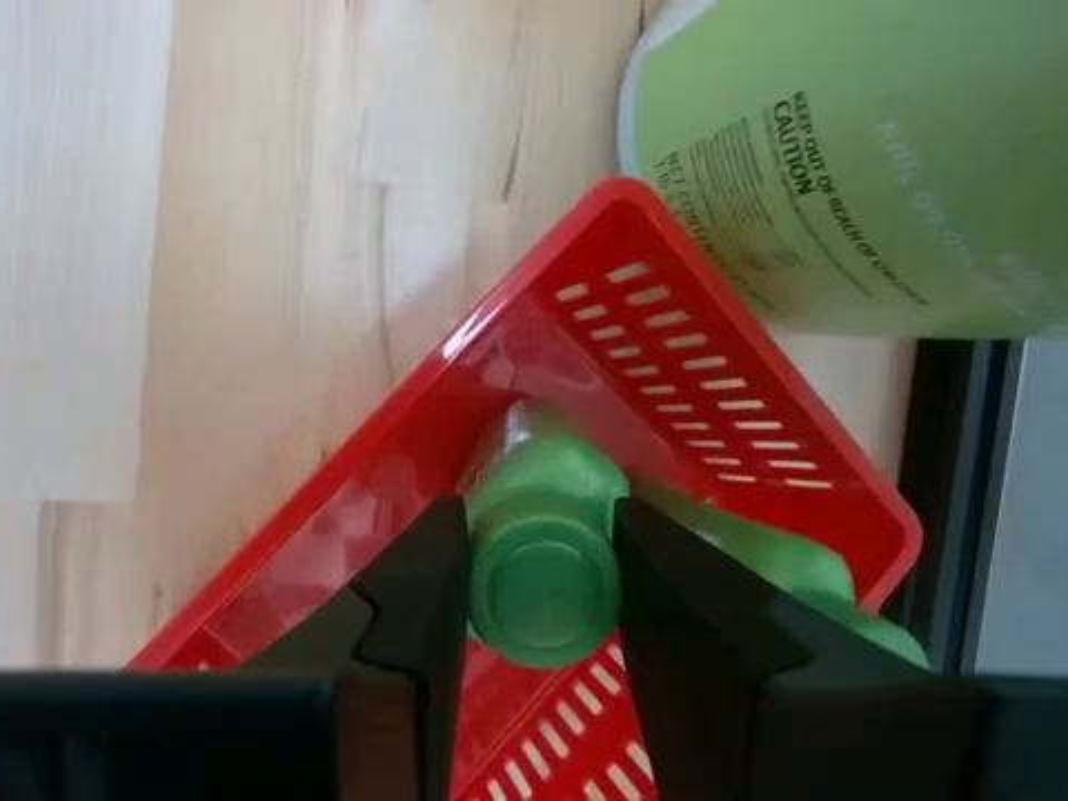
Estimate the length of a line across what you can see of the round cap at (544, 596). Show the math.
True size: about 2.3 cm
Opposite edges: (544, 495), (544, 666)
Size in the image = 666 - 495 = 171 px
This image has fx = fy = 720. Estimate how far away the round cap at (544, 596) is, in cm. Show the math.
Distance = focal length * true size / size in the image = 720 * 2.3 / 171 = 9.7 cm
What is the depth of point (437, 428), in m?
0.189
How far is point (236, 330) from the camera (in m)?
0.177
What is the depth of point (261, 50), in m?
0.173
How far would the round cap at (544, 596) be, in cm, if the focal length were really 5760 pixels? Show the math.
Distance = focal length * true size / size in the image = 5760 * 2.3 / 171 = 77.5 cm
